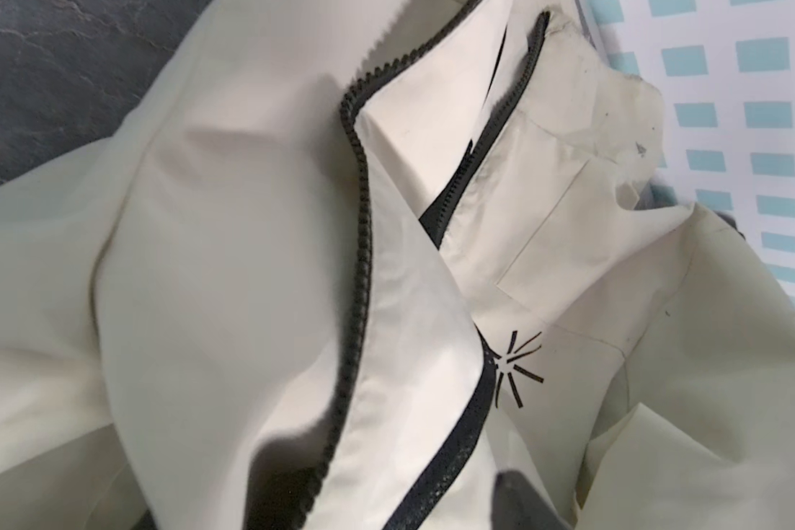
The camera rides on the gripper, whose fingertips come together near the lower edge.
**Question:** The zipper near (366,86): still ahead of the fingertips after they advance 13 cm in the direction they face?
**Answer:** no

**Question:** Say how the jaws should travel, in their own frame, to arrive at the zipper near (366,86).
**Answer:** right: 0.6 cm, up: 5.7 cm, forward: 8.8 cm

